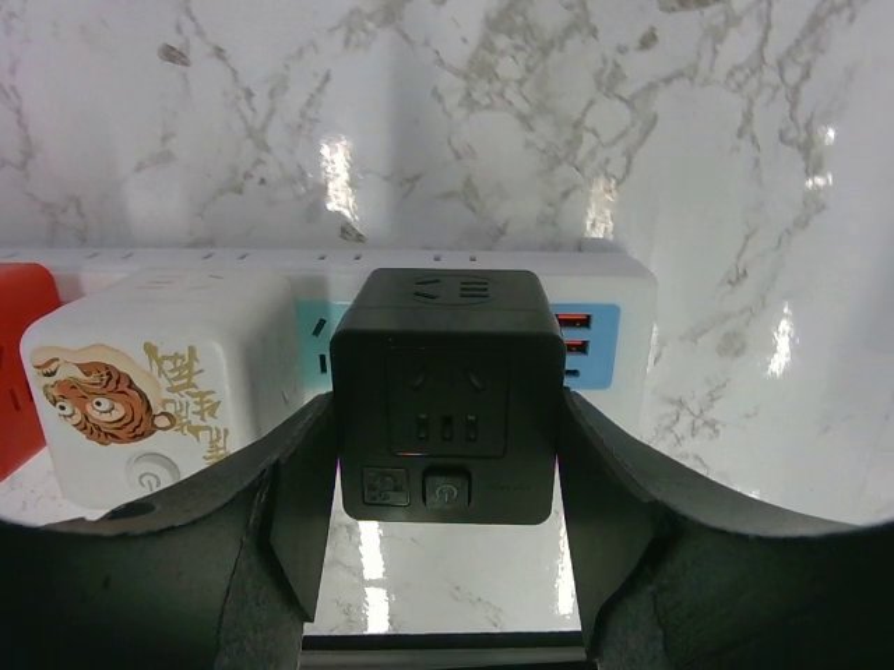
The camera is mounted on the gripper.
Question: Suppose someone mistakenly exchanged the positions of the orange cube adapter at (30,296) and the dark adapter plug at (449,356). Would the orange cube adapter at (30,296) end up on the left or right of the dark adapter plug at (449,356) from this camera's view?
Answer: right

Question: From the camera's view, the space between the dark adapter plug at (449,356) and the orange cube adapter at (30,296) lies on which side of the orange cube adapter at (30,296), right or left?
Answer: right

